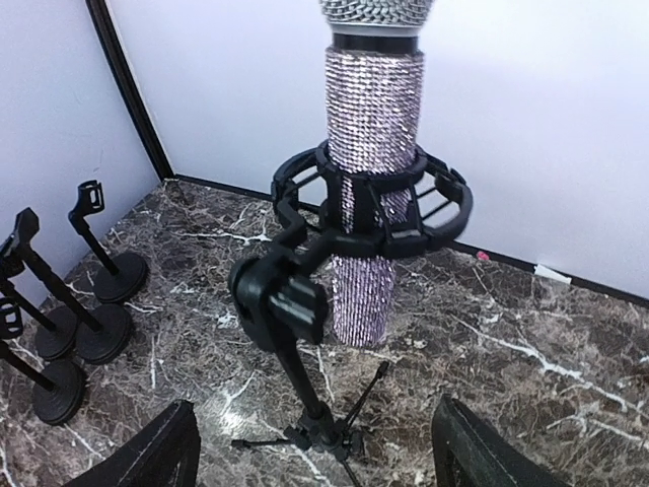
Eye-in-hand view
closest between the surface at 54,77 and the surface at 574,109:
The surface at 574,109
the surface at 377,393 range from camera:
37.1 centimeters
the surface at 54,77 to the surface at 242,360 dist:
63.5 centimeters
